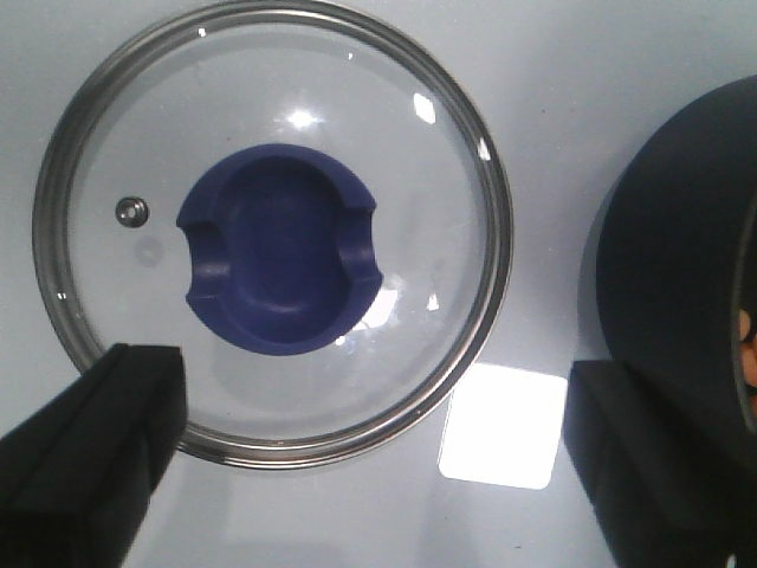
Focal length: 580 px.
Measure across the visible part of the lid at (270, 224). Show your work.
Actual size ≈ 17.8 cm
Opposite edges: (88, 81), (460, 373)
Apparent size = √((460 − 88)² + (373 − 81)²) = 473 px
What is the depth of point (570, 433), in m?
0.106
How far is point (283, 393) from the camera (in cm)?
23.0
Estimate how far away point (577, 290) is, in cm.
24.3
